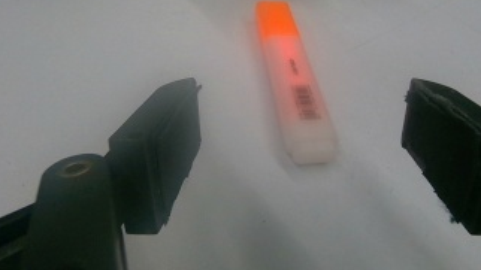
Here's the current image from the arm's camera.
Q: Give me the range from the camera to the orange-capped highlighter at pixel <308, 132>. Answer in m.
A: 0.150
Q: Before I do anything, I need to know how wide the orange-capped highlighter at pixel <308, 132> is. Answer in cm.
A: 2.3
